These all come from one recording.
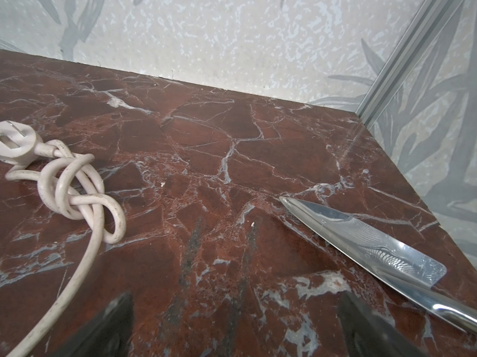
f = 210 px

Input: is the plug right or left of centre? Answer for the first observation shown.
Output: Left
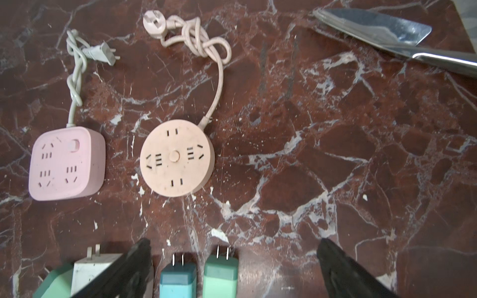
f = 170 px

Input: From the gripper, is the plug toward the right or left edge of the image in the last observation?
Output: Left
